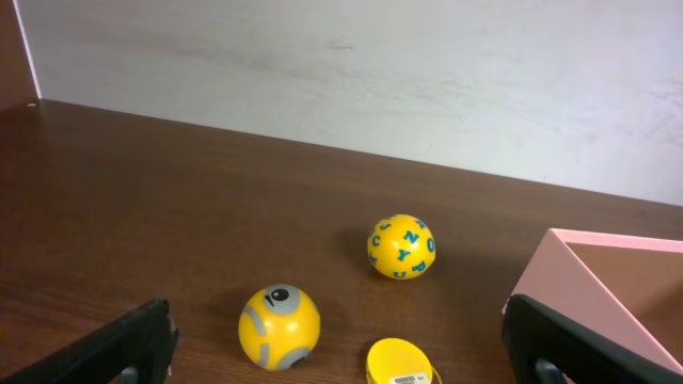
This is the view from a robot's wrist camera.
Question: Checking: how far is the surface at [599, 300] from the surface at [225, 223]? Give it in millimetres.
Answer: ~346 millimetres

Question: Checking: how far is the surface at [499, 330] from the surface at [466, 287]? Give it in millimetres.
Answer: ~54 millimetres

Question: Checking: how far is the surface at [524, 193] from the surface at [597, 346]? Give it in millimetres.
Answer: ~577 millimetres

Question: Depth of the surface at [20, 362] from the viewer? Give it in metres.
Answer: Estimated at 0.230 metres.

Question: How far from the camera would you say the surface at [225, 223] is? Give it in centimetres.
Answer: 39.2 centimetres.

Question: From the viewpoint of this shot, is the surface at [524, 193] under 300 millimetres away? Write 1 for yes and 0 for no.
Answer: 0

